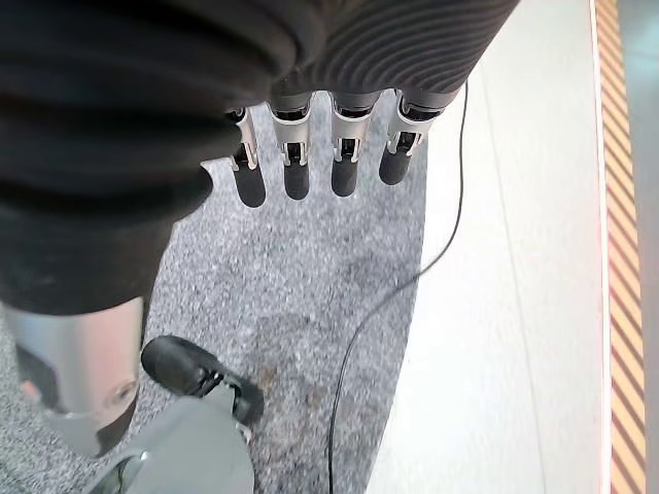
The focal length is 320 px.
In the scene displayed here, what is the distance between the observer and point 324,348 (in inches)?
21.42

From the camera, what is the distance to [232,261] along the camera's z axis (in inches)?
21.66

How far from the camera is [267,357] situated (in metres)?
0.52

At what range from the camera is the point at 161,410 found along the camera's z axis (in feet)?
1.55

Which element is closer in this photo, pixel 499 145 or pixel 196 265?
pixel 196 265

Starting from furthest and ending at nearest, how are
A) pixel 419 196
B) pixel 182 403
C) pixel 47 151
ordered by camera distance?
pixel 419 196
pixel 182 403
pixel 47 151

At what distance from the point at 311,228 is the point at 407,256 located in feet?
0.63

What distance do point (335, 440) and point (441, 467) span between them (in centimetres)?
18.1

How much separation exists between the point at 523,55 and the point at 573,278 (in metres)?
0.62

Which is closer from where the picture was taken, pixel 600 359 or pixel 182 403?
pixel 182 403

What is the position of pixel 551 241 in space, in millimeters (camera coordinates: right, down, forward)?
(505, -47, 709)

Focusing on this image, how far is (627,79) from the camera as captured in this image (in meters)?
0.91

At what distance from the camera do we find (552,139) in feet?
2.64

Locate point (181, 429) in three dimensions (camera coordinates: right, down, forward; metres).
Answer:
(-0.097, 0.120, 0.234)

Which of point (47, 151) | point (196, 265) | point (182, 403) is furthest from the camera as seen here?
point (196, 265)

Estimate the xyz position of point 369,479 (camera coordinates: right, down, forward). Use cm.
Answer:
(7.9, 33.1, 50.1)

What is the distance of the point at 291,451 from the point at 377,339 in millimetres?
221

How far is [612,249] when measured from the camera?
0.71 metres

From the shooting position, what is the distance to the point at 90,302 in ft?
0.18

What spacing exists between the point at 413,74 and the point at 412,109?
0.093ft

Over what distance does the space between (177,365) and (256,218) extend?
0.887 feet

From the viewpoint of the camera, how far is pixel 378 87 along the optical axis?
9.6cm

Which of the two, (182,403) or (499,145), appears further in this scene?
(499,145)
